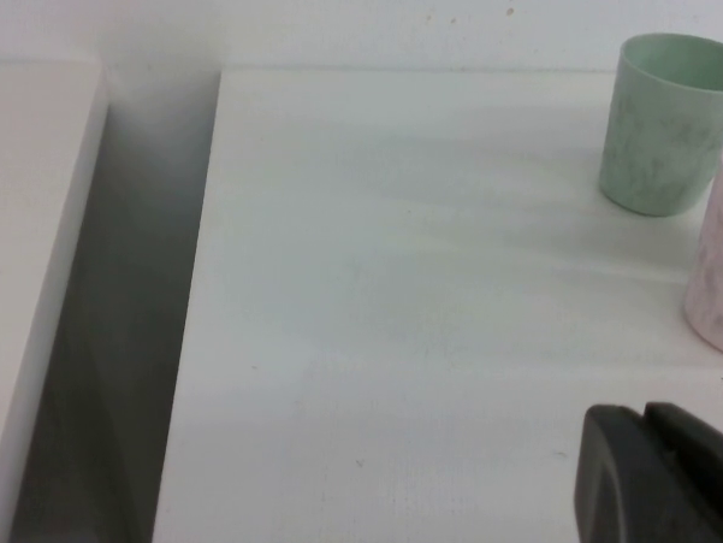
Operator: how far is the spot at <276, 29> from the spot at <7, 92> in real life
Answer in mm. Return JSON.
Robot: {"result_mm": 196}
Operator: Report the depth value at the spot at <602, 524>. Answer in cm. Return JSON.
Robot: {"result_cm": 10.0}
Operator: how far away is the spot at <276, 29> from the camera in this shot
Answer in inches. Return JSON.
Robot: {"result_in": 21.8}
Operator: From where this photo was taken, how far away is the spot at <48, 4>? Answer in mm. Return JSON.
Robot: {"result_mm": 525}
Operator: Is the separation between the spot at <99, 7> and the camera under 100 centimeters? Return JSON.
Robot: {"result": true}
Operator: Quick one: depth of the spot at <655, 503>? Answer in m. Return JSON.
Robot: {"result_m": 0.082}
